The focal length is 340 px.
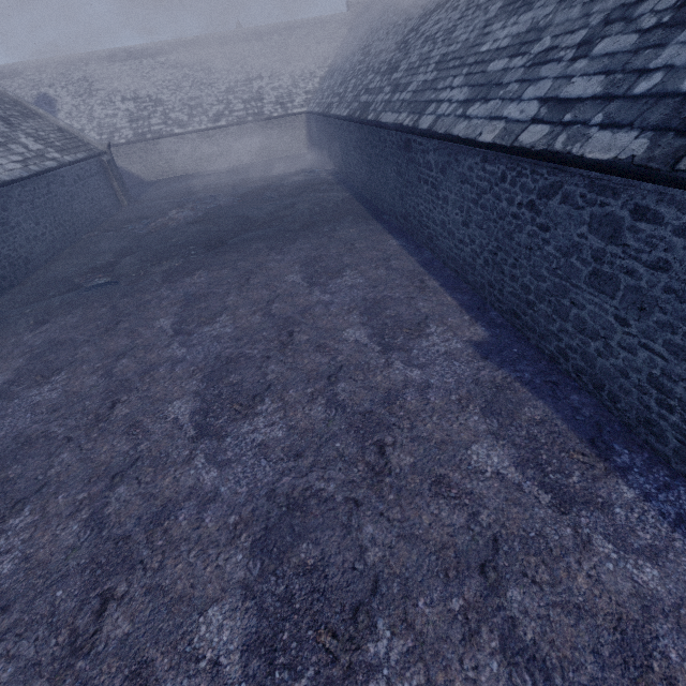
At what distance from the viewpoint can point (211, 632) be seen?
124 inches

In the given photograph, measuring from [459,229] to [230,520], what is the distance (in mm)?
6756

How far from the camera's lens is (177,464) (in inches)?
186

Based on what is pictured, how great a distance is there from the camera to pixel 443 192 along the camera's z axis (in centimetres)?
768

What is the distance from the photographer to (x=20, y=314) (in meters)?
9.66

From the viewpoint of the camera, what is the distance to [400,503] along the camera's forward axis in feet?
12.7

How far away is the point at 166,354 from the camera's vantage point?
700 cm

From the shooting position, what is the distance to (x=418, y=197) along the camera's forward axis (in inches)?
360

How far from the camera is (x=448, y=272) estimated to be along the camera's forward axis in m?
8.16

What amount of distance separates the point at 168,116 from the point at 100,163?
438 inches

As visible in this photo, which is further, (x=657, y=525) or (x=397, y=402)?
(x=397, y=402)

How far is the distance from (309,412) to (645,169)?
4692mm

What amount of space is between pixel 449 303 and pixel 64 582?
23.1 ft

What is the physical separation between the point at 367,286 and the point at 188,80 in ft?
102

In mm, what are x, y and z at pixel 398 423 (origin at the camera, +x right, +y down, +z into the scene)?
(768, 1126, 4773)

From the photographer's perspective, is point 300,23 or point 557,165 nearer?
point 557,165

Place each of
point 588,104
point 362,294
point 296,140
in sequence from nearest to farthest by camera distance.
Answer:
1. point 588,104
2. point 362,294
3. point 296,140

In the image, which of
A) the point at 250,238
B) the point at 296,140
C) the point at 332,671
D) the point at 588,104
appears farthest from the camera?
the point at 296,140

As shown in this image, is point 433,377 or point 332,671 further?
point 433,377

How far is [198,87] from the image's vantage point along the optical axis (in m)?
27.8

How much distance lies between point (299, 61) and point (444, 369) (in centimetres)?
3351

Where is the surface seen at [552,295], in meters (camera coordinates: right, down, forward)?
(3.06, -0.70, 5.01)

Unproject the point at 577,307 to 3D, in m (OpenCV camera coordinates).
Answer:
(3.14, -0.48, 4.60)
